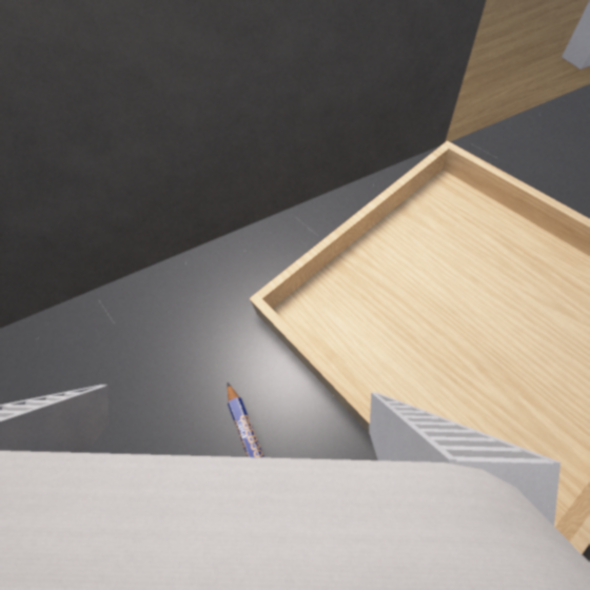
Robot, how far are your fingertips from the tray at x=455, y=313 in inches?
~8.1 inches
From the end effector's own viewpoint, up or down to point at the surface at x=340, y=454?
down
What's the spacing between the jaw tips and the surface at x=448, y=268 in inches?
~9.0 inches
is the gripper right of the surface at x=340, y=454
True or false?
false
